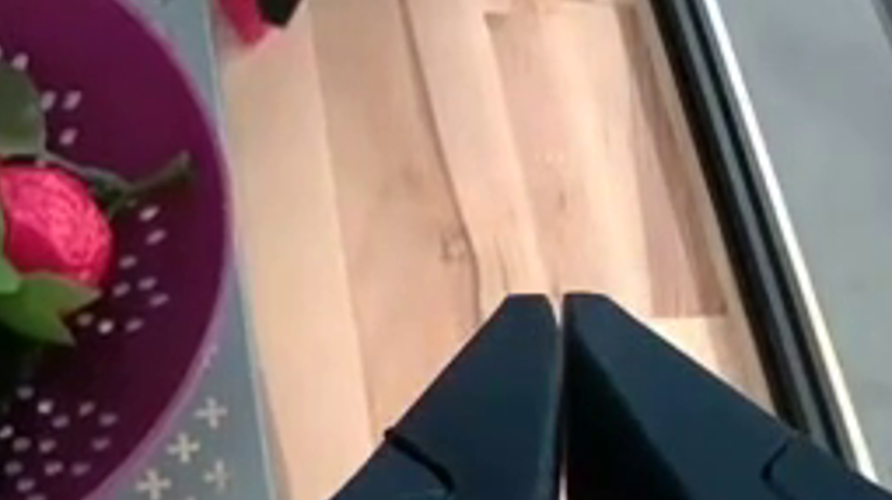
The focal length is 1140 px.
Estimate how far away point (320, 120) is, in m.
0.496
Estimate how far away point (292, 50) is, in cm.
50.9
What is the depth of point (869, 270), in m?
1.744
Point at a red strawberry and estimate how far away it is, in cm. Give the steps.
Pixel: (54, 222)
Edges: (52, 169), (52, 270)
Size in the image = 270 - 169 = 101 px
Real size: about 2.0 cm
Depth = focal length * real size / size in the image = 1140 * 2.0 / 101 = 22.6 cm
